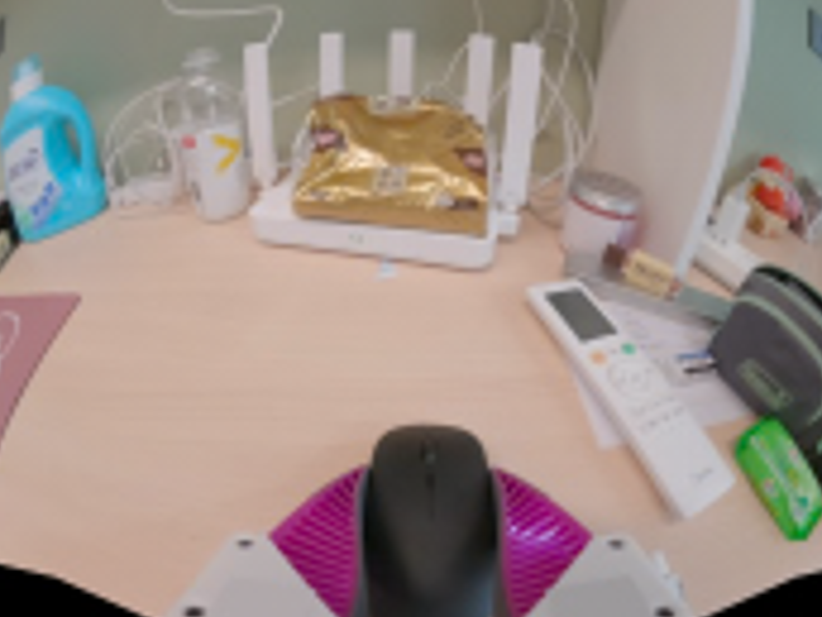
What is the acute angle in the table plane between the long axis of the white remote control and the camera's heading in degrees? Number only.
21
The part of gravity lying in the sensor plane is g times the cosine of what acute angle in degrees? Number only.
40
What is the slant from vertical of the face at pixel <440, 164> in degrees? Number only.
28
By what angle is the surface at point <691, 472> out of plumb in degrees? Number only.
87
